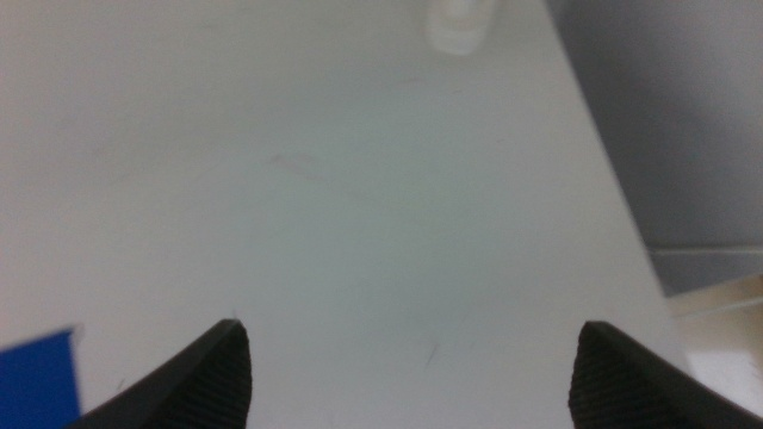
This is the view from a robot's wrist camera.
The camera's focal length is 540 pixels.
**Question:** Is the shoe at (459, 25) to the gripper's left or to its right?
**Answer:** right

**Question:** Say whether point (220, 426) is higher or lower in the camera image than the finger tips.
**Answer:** lower

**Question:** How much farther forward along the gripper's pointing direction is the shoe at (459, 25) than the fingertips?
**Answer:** ~35.0 cm

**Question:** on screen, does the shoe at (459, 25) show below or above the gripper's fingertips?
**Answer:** above

